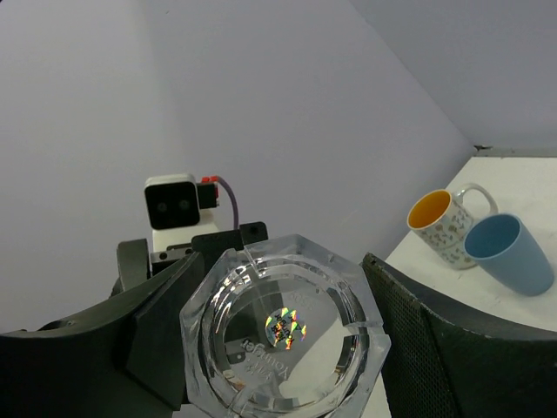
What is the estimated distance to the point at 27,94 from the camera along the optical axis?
0.64m

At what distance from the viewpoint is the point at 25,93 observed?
2.082 feet

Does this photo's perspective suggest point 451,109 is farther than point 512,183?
Yes

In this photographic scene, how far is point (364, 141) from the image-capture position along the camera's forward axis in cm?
77.7

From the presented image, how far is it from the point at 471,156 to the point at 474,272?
15.18 inches

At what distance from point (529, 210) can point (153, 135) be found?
2.297ft

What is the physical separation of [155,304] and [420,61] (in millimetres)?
781

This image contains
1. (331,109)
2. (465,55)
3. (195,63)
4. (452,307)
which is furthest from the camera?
(331,109)

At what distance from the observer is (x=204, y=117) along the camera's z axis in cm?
70.2

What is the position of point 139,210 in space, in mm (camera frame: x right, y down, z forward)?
(-302, -8, 706)

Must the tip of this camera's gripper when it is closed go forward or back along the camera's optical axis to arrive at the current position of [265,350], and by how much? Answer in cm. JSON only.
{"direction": "back", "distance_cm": 4.8}

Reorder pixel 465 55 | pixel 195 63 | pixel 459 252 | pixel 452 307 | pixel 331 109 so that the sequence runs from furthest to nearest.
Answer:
pixel 331 109
pixel 195 63
pixel 465 55
pixel 459 252
pixel 452 307

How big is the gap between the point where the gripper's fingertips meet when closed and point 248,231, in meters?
0.13

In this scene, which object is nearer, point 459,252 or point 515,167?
point 459,252

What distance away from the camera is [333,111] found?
0.75 metres

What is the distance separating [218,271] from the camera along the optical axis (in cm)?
11.8

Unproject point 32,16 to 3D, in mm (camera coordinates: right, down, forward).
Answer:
(-462, -362, 619)

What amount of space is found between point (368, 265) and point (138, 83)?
27.02 inches

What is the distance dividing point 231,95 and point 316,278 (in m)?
0.66

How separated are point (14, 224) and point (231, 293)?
2.488 ft

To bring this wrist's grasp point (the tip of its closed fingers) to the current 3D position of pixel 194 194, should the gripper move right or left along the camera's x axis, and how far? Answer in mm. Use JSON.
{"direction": "left", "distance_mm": 74}

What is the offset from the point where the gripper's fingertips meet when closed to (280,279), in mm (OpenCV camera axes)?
(0, 3, -39)

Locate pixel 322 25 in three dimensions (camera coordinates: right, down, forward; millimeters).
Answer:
(78, -398, 717)

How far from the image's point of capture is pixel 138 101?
673 mm

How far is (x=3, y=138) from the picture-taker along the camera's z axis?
0.64 metres

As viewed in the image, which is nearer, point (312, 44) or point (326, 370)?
point (326, 370)

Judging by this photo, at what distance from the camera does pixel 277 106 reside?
727mm
